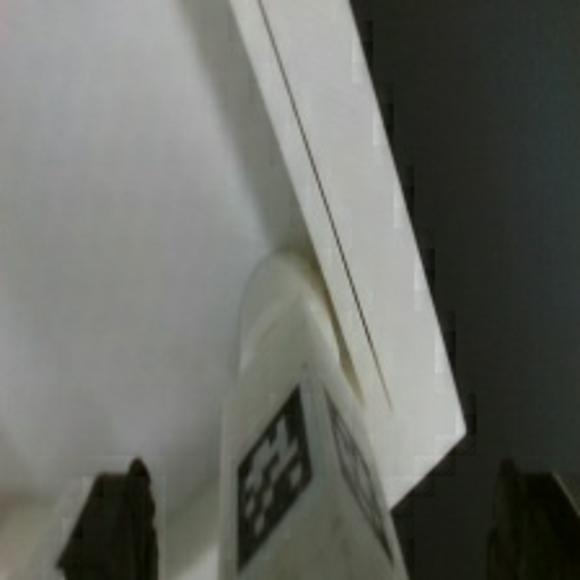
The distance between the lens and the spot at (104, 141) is 13.8 centimeters.
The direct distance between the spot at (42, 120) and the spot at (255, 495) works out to 10.4 centimeters.
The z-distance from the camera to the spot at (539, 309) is 16.7 centimeters.
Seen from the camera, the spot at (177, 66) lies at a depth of 13.5 centimeters.
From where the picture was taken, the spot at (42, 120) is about 13.5 centimeters away.
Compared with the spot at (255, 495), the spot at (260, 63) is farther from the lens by 2.1 centimeters.
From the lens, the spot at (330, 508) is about 7.5 centimeters away.
